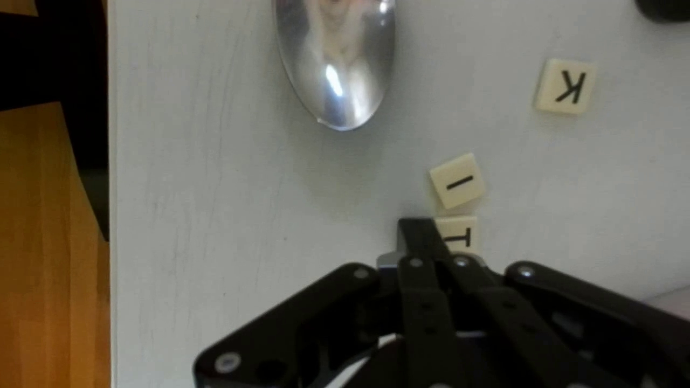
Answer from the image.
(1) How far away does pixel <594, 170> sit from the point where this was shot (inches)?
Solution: 6.4
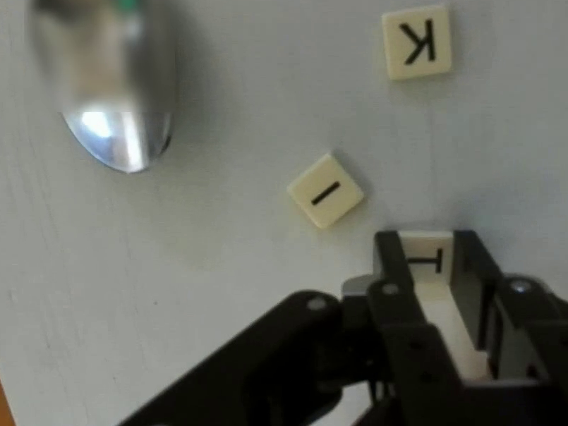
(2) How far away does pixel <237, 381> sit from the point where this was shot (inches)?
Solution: 3.8
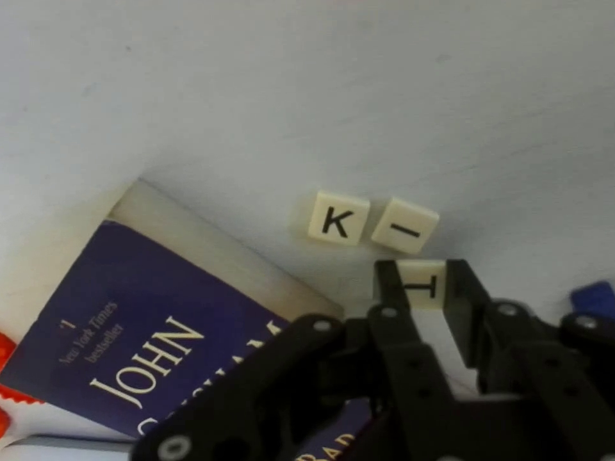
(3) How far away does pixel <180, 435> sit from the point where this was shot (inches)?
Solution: 3.4
